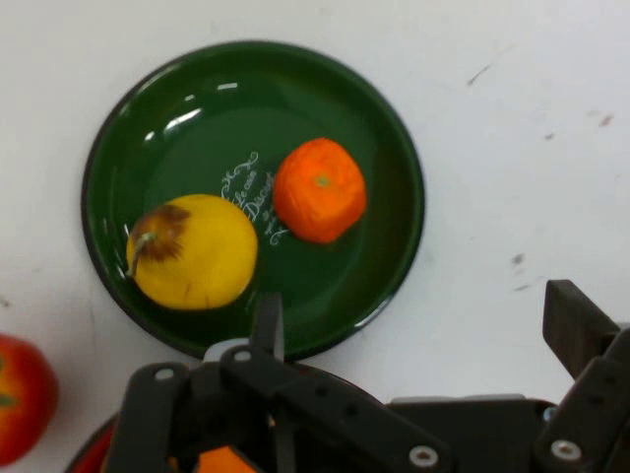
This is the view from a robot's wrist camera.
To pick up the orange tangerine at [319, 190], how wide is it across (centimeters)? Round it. 6 centimeters
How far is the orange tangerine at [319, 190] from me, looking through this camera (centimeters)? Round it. 37 centimeters
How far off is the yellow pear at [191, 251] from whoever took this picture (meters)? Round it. 0.33 meters
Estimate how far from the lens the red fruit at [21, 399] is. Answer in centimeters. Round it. 33 centimeters
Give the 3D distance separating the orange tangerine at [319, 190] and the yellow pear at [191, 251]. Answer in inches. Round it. 4 inches
